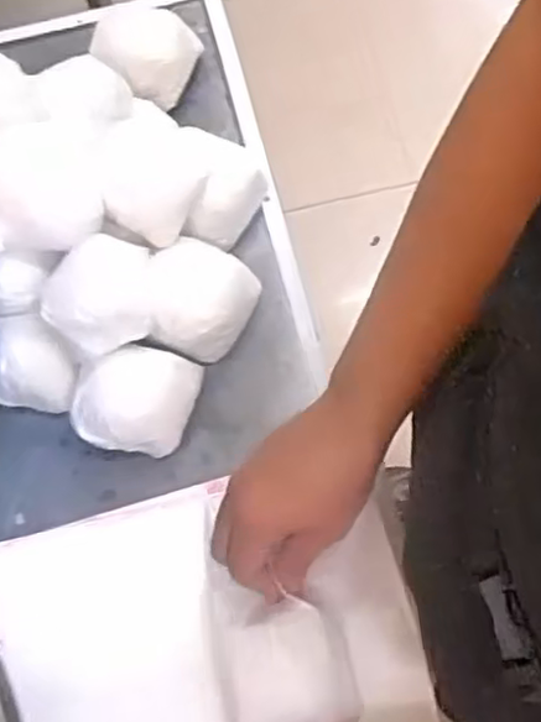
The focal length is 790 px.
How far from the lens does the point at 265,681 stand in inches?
18.88

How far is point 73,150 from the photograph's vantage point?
0.559 m

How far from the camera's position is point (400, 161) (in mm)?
1613

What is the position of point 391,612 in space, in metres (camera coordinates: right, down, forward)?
(0.078, 0.162, 0.498)

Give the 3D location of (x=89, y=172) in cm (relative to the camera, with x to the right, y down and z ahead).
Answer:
(-12.0, -12.6, 55.8)

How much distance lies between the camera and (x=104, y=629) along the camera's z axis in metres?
0.543

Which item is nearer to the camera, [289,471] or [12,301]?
[289,471]

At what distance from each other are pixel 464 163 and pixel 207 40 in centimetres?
37.6

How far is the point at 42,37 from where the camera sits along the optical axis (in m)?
0.725

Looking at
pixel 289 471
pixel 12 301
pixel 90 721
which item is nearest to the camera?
pixel 289 471

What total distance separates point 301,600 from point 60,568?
17.2 centimetres

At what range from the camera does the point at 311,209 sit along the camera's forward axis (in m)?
1.573

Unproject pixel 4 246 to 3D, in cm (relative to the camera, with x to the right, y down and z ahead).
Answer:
(-17.6, -7.6, 55.8)

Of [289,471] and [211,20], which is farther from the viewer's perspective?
[211,20]

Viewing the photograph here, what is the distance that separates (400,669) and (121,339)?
0.938 ft

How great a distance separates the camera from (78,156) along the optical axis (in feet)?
1.833

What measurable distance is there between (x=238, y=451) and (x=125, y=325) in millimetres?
116

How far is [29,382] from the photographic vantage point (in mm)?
581

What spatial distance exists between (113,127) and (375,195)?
107.4 centimetres

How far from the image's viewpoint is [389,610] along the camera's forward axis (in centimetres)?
49.8

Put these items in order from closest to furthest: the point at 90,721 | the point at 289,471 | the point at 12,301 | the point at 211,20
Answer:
the point at 289,471, the point at 90,721, the point at 12,301, the point at 211,20

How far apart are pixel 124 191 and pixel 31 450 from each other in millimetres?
198

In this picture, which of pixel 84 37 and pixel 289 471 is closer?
pixel 289 471
